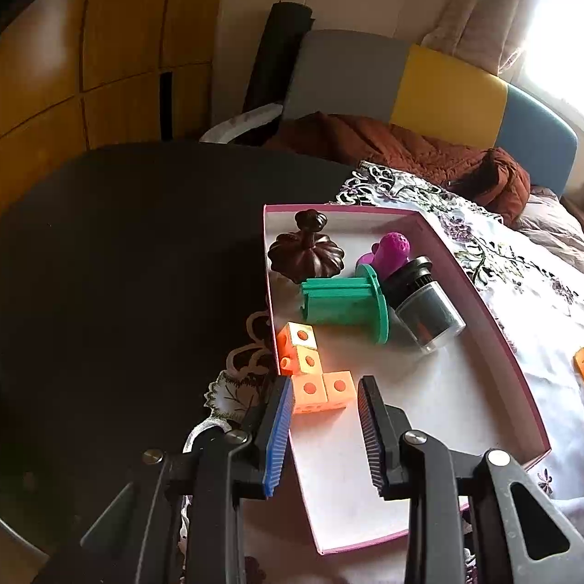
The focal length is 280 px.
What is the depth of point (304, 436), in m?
0.166
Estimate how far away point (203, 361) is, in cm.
18.9
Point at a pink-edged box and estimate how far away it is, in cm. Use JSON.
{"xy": [467, 392], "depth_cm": 20.2}
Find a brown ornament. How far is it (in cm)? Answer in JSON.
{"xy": [304, 254], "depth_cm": 22.0}
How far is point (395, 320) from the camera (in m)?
0.237
